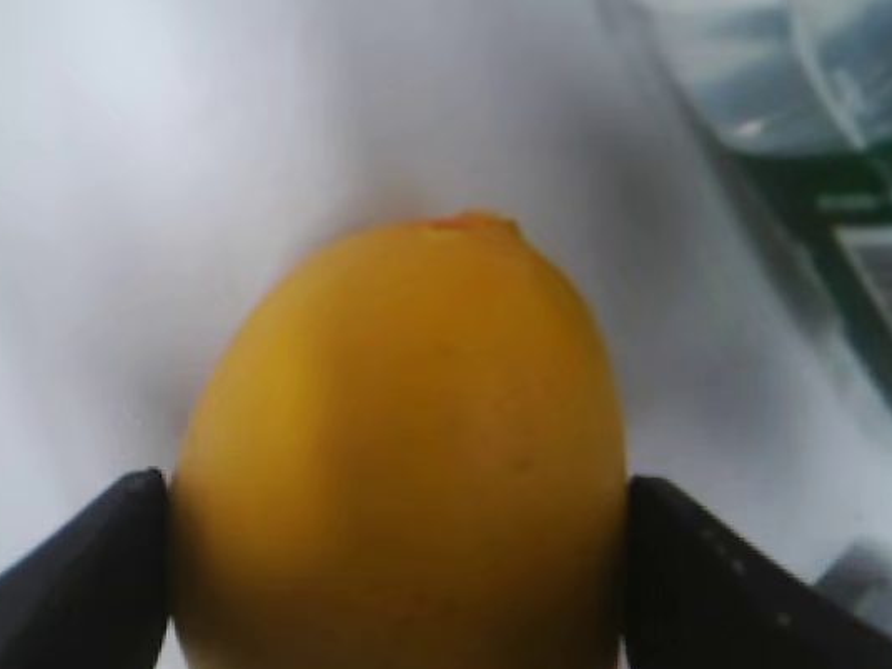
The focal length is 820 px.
end effector tip to the mango at (400, 498) distance	3 cm.
